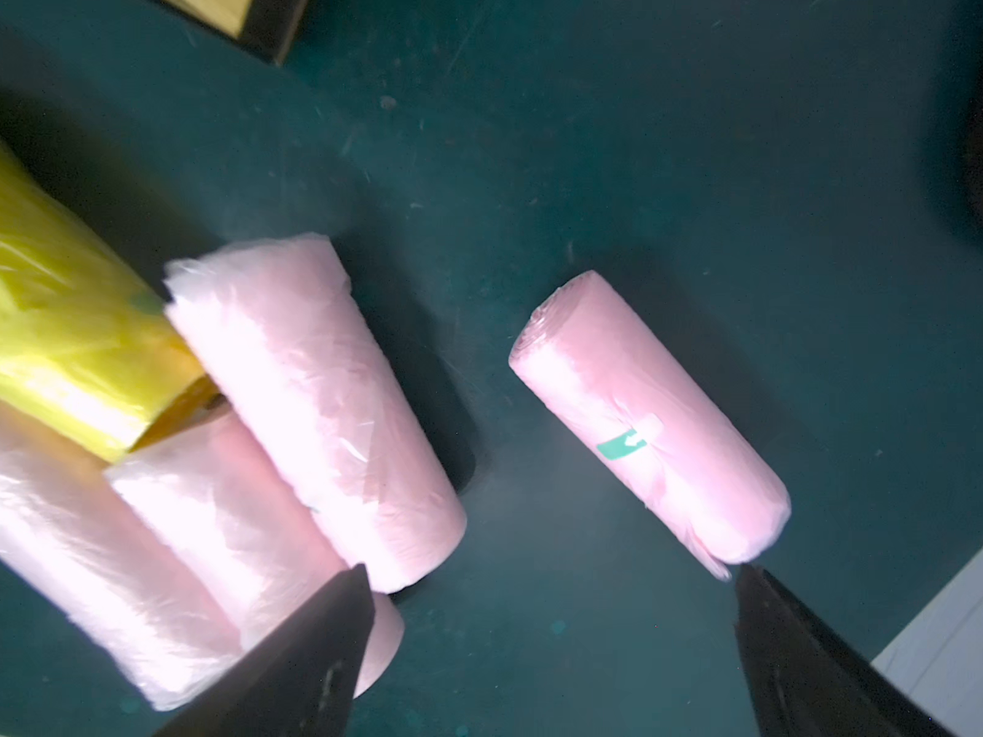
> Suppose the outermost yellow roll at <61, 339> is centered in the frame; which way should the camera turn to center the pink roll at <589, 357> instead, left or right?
Right
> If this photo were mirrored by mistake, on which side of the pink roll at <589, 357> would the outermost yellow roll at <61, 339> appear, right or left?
Right
